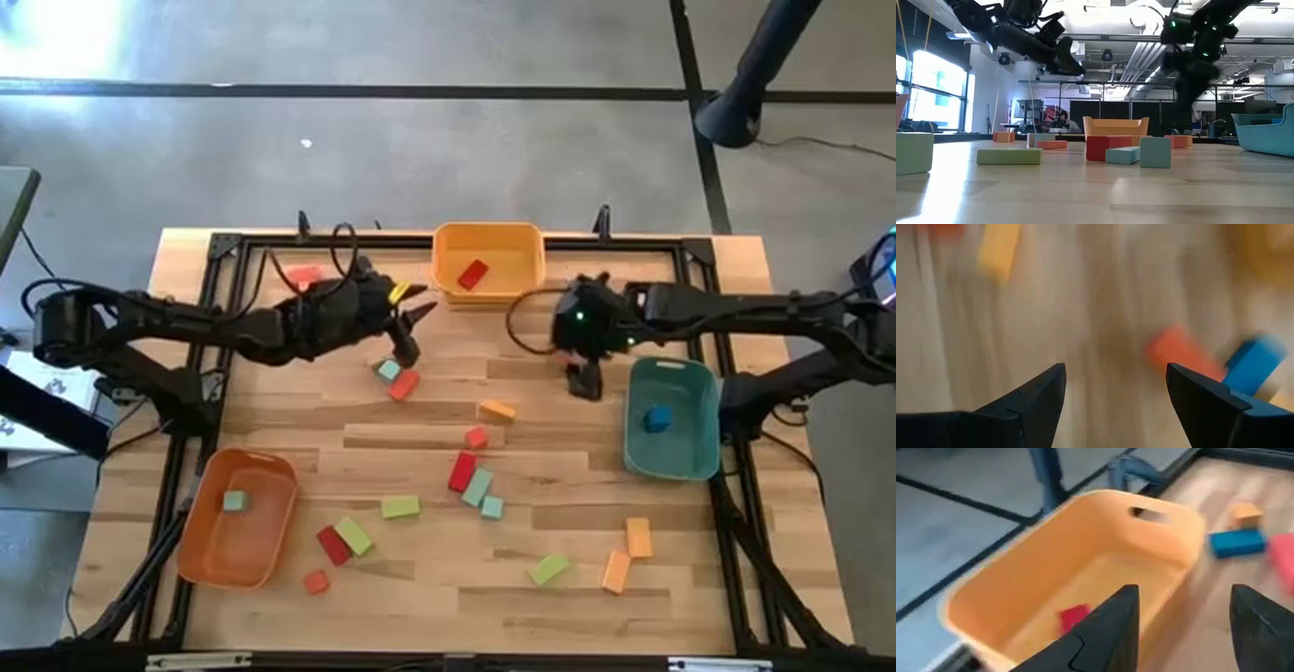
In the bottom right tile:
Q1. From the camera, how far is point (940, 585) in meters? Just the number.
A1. 1.86

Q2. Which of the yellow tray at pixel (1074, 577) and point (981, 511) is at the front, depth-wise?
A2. yellow tray at pixel (1074, 577)

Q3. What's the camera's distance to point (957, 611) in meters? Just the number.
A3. 0.30

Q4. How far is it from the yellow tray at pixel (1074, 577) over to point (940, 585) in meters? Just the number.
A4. 1.62

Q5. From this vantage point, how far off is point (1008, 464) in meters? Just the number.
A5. 2.89

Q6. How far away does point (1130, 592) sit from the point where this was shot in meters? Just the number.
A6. 0.10

